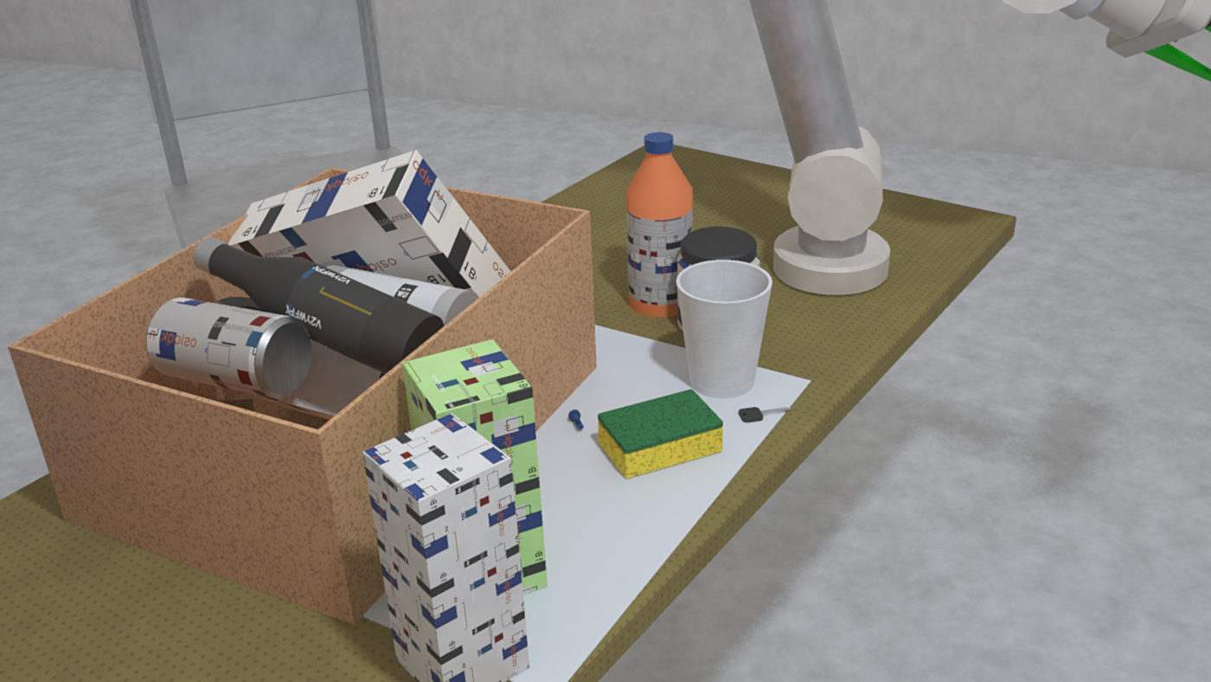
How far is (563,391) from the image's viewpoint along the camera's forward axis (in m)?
1.12

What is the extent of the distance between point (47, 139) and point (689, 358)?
10.839 ft

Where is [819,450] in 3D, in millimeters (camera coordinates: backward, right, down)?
(-2143, 390, 199)

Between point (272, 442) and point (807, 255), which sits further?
point (807, 255)

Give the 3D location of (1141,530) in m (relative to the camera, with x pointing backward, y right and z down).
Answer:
(-1.919, 0.875, 0.309)

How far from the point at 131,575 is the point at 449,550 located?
0.34m

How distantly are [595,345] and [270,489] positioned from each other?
0.41m

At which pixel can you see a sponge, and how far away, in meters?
[660,433], 1.016 meters

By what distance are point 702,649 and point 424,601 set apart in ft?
3.42

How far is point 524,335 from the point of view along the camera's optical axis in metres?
1.02

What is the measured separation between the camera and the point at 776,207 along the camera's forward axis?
4.955ft

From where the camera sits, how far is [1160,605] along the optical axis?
1767 millimetres

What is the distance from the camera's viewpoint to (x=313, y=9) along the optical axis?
2.11 meters

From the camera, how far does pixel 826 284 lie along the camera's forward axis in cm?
128.4

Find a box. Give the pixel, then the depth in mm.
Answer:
[449,553], 733 mm

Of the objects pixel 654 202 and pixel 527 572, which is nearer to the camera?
pixel 527 572

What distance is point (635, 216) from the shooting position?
1219 millimetres

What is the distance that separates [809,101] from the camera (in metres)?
1.22

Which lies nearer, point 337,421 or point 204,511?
point 337,421
